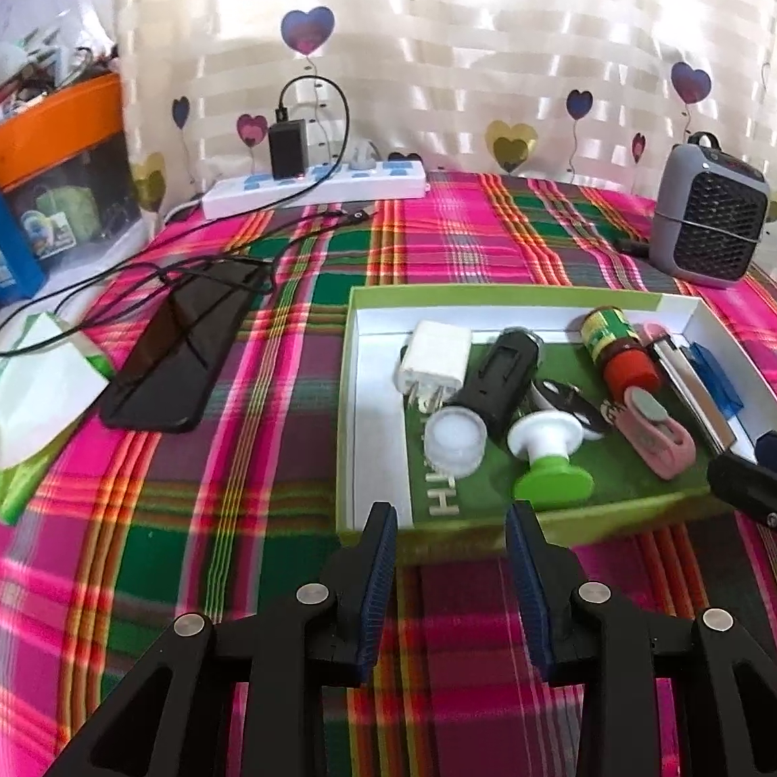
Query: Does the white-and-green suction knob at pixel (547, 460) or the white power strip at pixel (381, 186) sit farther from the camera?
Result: The white power strip
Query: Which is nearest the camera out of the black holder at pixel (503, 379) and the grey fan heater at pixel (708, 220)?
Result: The black holder
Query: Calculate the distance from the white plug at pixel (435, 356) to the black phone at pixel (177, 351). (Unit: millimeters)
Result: 163 mm
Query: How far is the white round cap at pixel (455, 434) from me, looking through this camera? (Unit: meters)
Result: 0.179 m
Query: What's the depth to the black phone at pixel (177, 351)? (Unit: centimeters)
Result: 21.9 cm
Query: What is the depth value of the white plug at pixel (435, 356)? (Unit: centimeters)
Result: 20.9 cm
